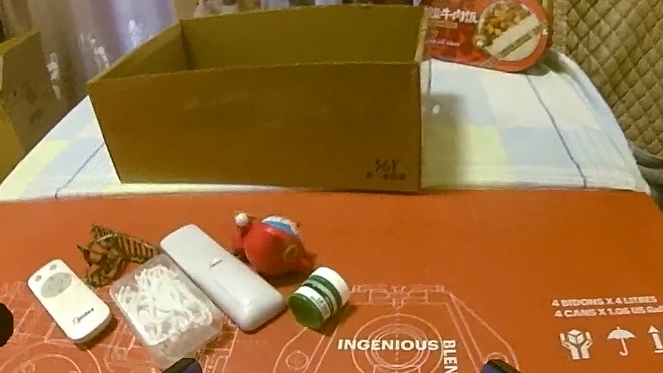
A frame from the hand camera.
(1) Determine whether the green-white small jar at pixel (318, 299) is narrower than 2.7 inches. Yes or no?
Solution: yes
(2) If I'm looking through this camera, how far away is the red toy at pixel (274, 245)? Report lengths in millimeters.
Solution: roughly 347 millimeters
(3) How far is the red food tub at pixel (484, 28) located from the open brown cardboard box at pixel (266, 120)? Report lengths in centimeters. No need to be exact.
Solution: roughly 41 centimeters
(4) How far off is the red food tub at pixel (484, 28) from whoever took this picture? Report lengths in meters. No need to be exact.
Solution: roughly 0.64 meters
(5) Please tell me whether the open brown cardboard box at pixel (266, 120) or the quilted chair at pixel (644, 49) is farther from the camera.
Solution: the quilted chair
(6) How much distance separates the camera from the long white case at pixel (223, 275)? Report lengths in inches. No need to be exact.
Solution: roughly 14 inches
